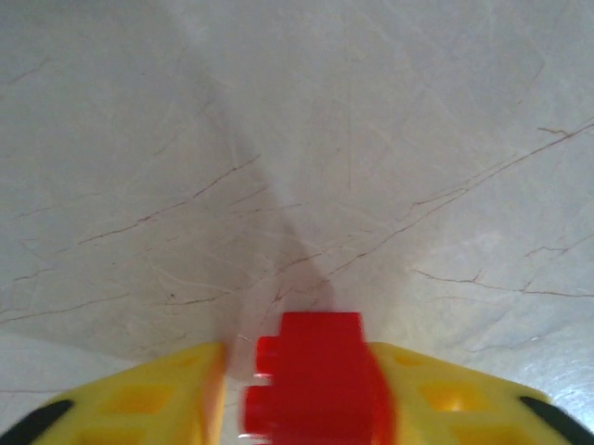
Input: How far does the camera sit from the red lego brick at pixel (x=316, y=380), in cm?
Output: 7.1
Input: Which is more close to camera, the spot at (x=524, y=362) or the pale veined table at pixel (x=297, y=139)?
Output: pale veined table at pixel (x=297, y=139)
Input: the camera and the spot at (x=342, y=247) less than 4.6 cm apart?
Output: no
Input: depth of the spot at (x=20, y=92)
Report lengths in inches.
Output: 2.7
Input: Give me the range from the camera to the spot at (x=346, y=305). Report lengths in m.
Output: 0.091
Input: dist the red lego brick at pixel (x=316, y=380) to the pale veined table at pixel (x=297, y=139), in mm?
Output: 49
